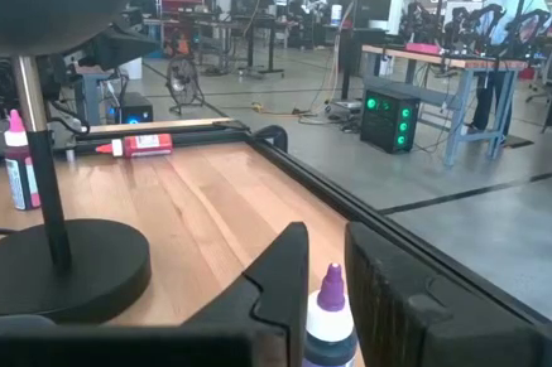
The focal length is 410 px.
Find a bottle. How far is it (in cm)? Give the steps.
Location: (18, 153)
Edges: (10, 122), (28, 208)
Span in pixels = sqrt((28 - 10)**2 + (208 - 122)**2) = 88 px
True span ~ 10.4 cm
Depth = focal length * true span / span in pixels = 410 * 10.4 / 88 = 48.5 cm
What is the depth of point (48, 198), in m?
0.334
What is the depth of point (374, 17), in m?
3.541
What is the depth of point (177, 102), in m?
3.635
